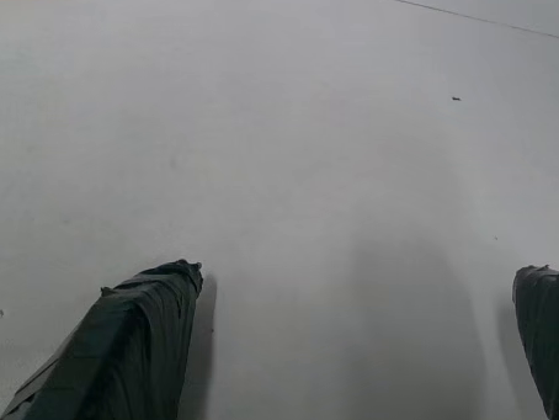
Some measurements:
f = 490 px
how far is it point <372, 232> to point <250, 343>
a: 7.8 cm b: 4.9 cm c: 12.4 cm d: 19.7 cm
b
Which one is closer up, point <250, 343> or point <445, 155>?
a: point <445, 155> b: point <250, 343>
b
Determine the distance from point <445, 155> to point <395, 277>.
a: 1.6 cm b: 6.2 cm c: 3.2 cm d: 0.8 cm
b
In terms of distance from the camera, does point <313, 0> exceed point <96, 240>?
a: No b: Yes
b
